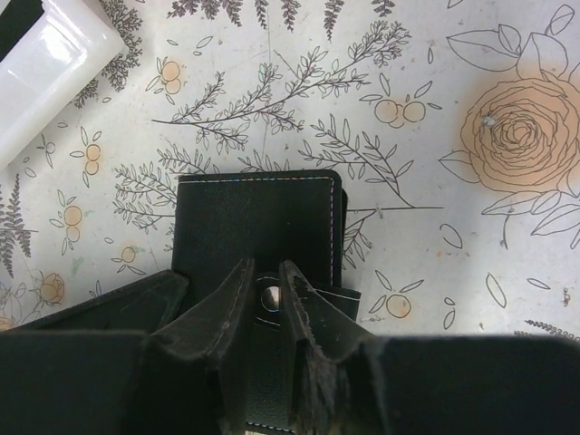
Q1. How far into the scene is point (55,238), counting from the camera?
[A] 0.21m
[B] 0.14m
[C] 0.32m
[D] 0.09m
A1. A

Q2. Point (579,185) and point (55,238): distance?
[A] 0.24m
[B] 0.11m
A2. A

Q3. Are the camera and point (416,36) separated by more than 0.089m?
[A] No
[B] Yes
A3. B

